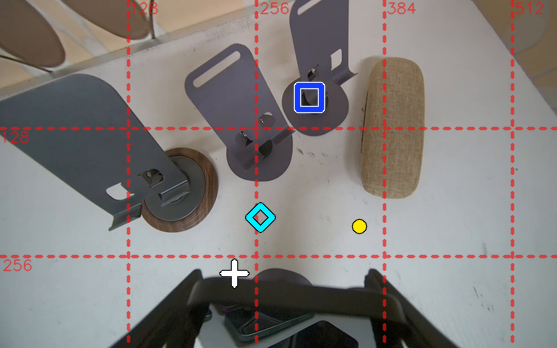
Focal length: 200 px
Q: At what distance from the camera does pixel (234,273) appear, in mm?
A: Pixel (234,273) sits 217 millimetres from the camera.
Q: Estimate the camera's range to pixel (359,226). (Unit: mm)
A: In this image, the depth of pixel (359,226) is roughly 225 millimetres.
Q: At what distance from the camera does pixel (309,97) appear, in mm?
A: The picture puts pixel (309,97) at a depth of 202 millimetres.
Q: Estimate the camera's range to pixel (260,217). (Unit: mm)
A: Pixel (260,217) appears at a camera distance of 231 millimetres.
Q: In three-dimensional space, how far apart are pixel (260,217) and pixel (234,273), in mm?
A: The 3D distance between pixel (260,217) and pixel (234,273) comes to 63 millimetres.
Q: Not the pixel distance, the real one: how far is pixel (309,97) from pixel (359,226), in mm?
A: The Euclidean distance from pixel (309,97) to pixel (359,226) measures 145 millimetres.
